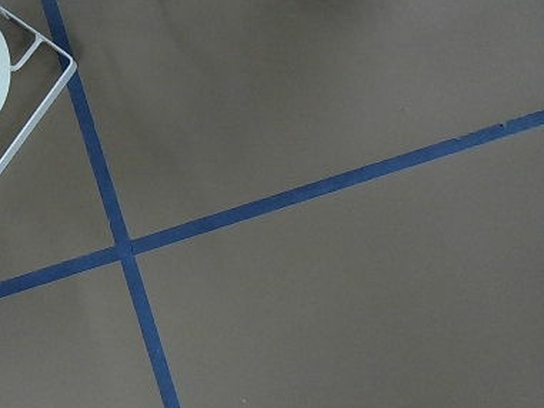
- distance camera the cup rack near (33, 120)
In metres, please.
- 0.424 metres
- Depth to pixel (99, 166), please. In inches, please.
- 17.0 inches
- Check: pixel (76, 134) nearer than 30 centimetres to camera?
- No
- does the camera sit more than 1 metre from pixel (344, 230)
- No
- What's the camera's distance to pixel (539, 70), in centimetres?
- 46.3 centimetres
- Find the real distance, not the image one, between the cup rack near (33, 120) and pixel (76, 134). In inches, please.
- 1.1 inches
